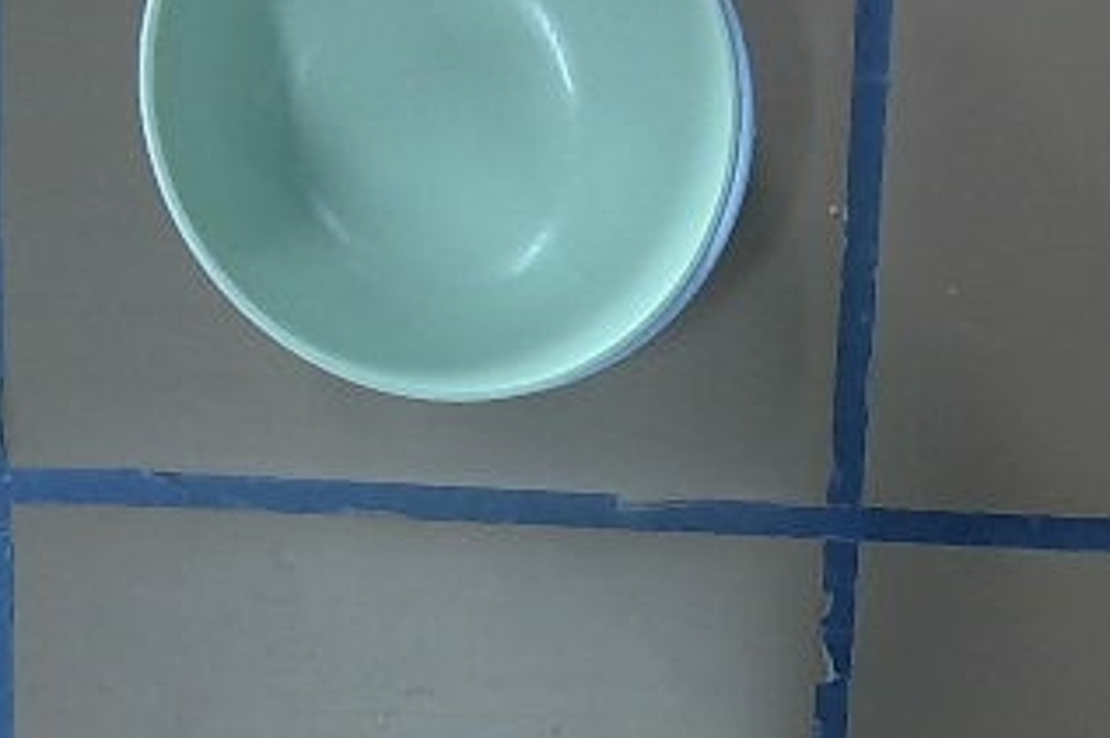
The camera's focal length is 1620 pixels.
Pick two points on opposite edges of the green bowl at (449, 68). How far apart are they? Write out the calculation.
Real size ≈ 14.2 cm
Opposite edges: (141, 90), (751, 90)
Size in the image = 751 - 141 = 610 px
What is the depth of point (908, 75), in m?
0.443
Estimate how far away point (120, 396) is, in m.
0.457
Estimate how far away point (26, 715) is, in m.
0.470
